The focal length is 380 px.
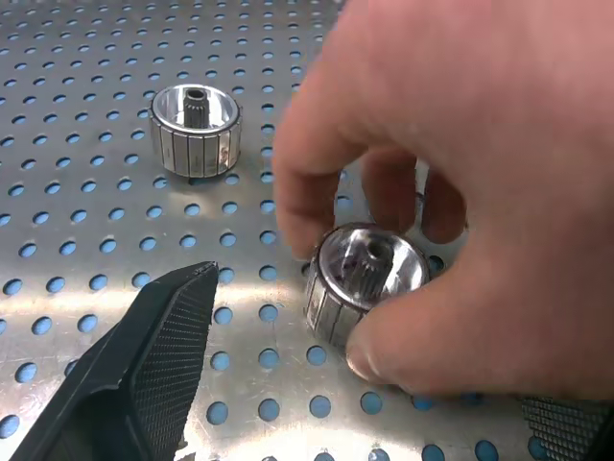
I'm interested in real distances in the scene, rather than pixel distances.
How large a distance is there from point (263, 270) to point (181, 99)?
0.277ft

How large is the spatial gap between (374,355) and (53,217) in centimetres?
14.7

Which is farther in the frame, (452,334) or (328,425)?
(328,425)

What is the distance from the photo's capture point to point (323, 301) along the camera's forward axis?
0.115 metres

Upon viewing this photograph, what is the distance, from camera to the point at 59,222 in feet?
0.518

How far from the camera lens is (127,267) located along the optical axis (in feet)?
0.479

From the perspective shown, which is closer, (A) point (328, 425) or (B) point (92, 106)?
(A) point (328, 425)

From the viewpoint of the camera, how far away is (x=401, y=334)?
75 mm

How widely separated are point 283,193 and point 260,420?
0.069 meters

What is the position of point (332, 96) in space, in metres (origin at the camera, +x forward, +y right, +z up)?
(0.075, 0.006, 0.026)

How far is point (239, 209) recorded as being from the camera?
162 mm

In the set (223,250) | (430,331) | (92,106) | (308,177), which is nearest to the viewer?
(430,331)

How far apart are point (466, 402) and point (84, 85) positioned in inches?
9.51

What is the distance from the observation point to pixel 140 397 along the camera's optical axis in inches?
2.40

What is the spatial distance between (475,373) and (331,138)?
5.4 cm

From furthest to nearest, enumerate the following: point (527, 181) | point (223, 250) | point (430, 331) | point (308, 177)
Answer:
point (223, 250) > point (308, 177) > point (430, 331) > point (527, 181)

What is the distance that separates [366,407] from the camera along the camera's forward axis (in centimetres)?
11.8

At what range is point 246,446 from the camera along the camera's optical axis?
11.0cm

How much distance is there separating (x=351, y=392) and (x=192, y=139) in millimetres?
110

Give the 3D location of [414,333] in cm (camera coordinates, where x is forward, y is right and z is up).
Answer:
(7.2, 2.1, -2.0)

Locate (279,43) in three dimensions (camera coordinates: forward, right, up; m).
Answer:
(0.239, -0.014, 0.118)

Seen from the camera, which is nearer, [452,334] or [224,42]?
[452,334]

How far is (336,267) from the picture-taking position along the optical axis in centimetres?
11.6
